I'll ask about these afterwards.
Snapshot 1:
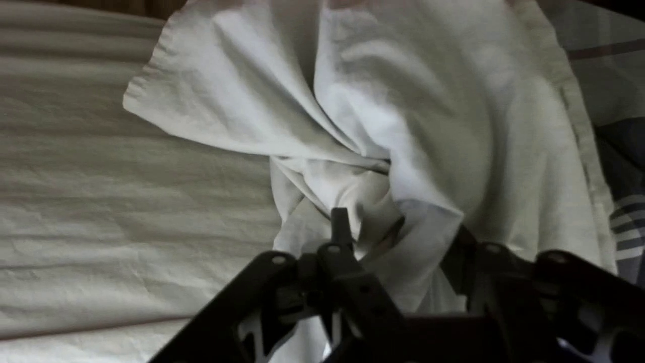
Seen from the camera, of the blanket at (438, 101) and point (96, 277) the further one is point (96, 277).
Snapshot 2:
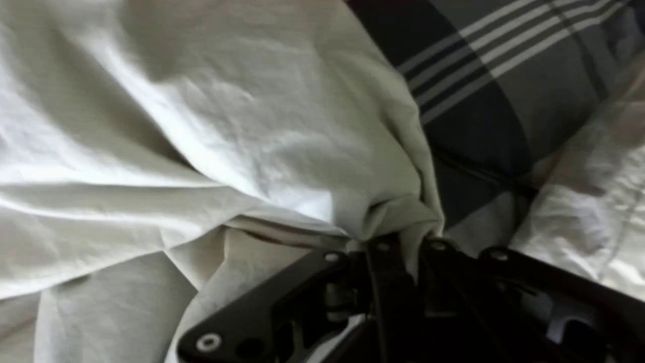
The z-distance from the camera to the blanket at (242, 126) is 13.0 cm.
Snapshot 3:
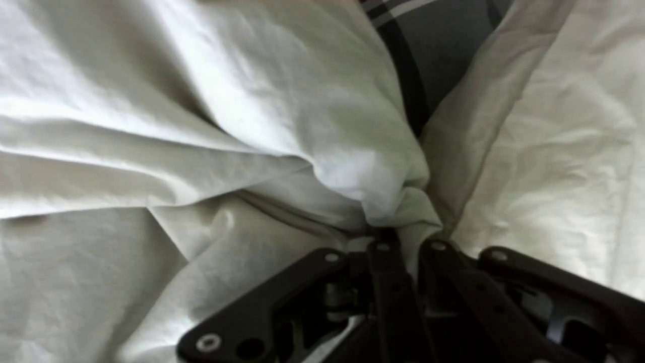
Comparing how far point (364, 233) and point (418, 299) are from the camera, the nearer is point (418, 299).
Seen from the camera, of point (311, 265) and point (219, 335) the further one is point (311, 265).
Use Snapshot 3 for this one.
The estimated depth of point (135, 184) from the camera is 13.0 cm.
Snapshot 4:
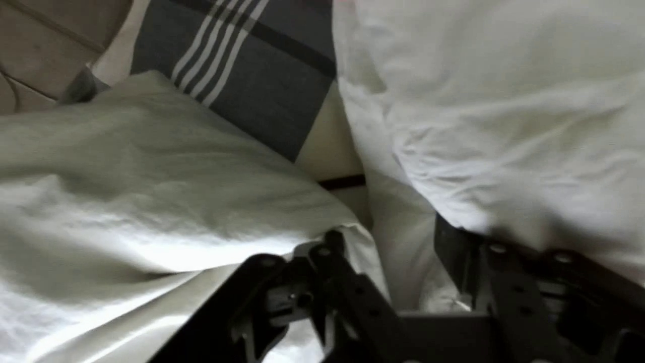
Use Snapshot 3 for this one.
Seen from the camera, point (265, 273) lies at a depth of 13.7 cm.
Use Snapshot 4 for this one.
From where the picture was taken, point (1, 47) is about 60.9 cm away.
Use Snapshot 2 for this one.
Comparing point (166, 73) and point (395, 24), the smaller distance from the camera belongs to point (166, 73).
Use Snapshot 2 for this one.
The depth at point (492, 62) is 22.9 cm.
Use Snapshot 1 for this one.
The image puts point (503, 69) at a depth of 15.1 cm.
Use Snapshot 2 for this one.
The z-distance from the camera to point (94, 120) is 12.7 cm.
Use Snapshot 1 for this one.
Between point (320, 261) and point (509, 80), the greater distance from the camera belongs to point (509, 80).
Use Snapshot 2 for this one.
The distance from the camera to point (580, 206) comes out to 16.0 cm.
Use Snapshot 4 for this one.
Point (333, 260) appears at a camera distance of 11.8 cm.
